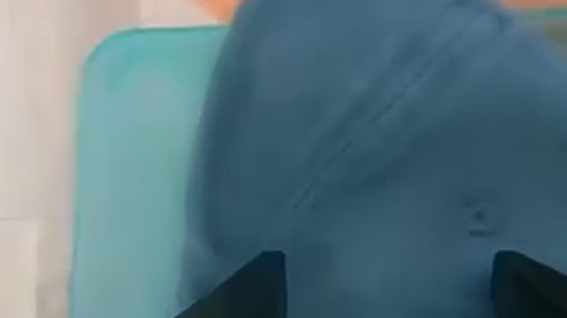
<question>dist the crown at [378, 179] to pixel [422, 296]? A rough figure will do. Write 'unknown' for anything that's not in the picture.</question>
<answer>3 centimetres.</answer>
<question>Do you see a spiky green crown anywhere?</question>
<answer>No.</answer>
